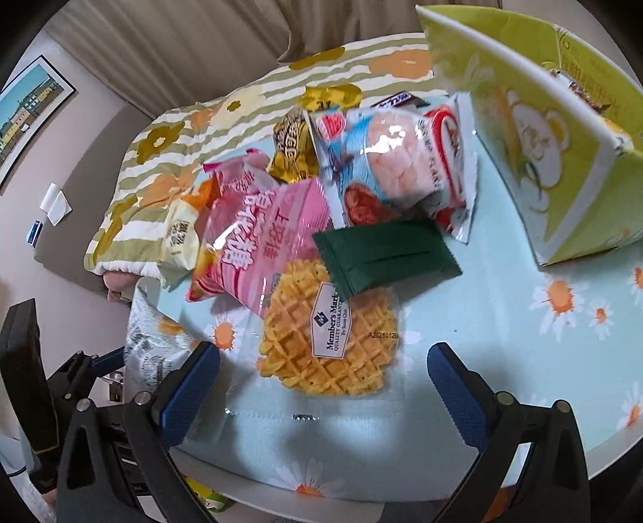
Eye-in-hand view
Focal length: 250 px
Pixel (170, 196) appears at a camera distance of 70.1 centimeters.
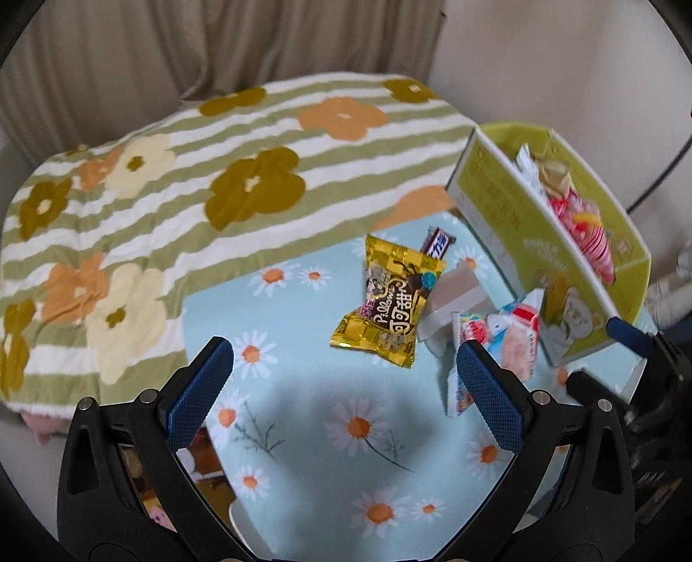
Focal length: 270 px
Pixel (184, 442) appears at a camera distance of 6.1 centimeters.
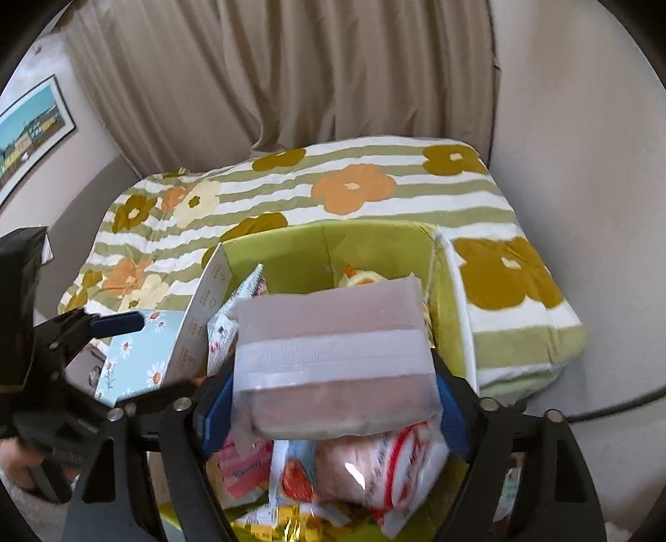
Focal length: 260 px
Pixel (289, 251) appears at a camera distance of 29.1 centimeters.
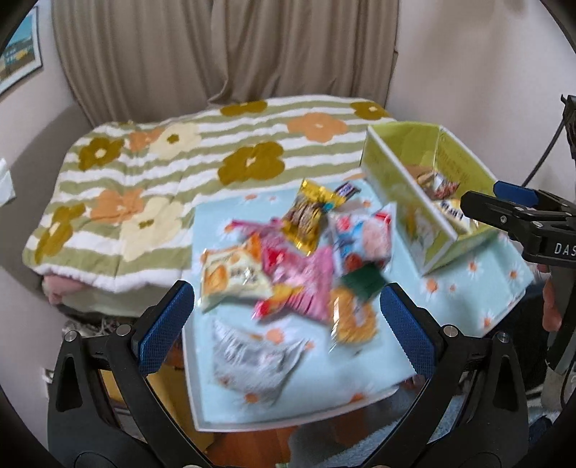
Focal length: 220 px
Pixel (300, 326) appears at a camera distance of 30.8 centimeters.
